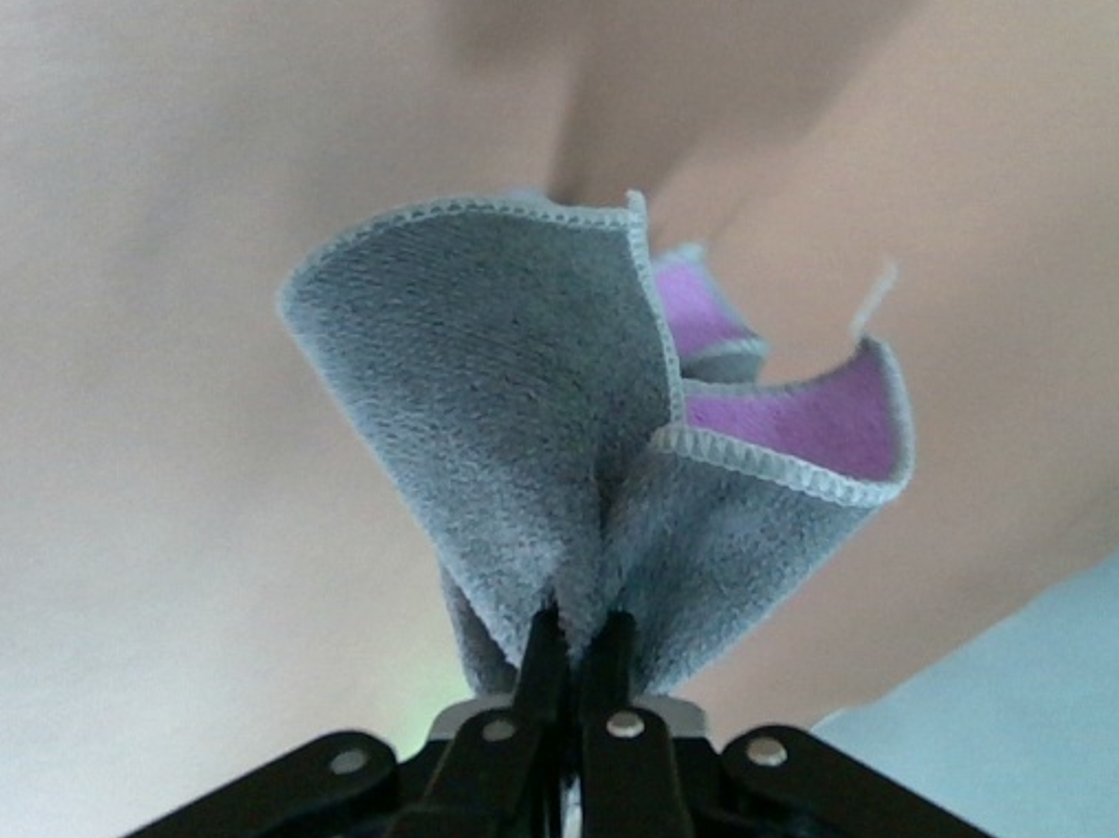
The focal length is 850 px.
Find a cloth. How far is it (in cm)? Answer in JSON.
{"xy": [550, 388], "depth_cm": 15.3}
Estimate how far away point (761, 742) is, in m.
0.111
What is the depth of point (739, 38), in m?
0.265
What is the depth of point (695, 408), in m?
0.167
